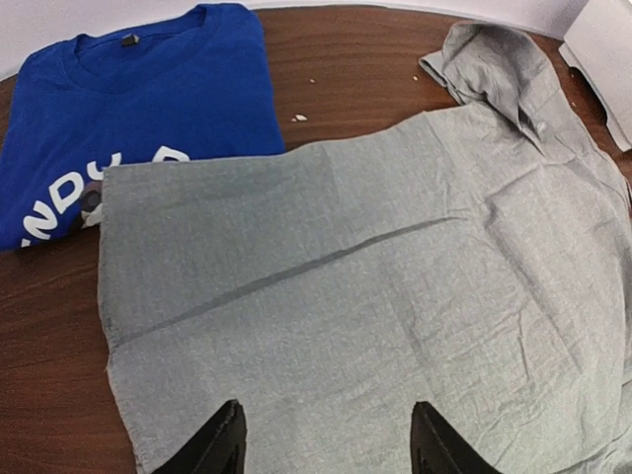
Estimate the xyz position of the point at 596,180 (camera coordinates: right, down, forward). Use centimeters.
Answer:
(34.4, -8.4, 31.6)

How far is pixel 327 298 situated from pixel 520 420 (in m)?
0.195

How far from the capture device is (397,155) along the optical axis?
0.888ft

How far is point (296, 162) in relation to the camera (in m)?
0.247

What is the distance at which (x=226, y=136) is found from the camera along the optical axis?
0.224 metres

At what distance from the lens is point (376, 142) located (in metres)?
0.271

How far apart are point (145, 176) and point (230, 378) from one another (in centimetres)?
14.5

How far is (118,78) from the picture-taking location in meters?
0.231

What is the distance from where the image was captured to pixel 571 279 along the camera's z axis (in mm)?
265

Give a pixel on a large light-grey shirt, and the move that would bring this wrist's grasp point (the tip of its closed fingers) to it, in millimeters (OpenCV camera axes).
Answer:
[395,297], offset (50, -16, 141)

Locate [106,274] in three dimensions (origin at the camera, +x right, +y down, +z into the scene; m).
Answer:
(-0.153, 0.019, 0.199)

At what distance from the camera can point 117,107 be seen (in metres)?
0.223

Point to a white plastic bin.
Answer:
[602,59]

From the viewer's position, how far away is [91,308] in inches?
7.84

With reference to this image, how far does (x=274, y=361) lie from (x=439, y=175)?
0.202m

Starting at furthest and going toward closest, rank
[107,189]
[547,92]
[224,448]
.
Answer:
[547,92] → [107,189] → [224,448]

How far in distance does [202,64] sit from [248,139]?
0.097 meters

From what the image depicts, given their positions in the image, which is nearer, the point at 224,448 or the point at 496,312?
the point at 224,448

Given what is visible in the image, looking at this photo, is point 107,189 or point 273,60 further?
point 273,60
